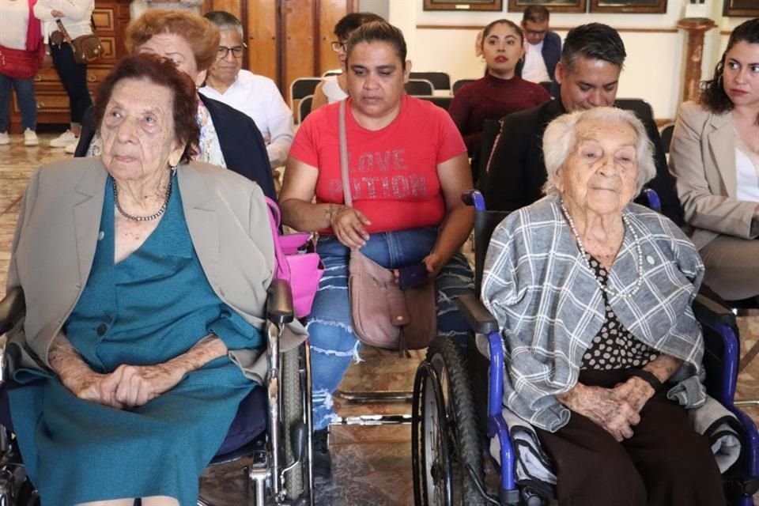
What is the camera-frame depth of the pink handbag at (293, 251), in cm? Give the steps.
Edges: (267, 197), (302, 319)
Actual span across the line of sight ≈ 31.9 cm
Apparent span = √((302 − 267)² + (319 − 197)²) = 127 px
Focal length ≈ 890 px
Distance from the camera = focal length × actual span ÷ apparent span = 890 × 31.9 ÷ 127 = 223.6 cm
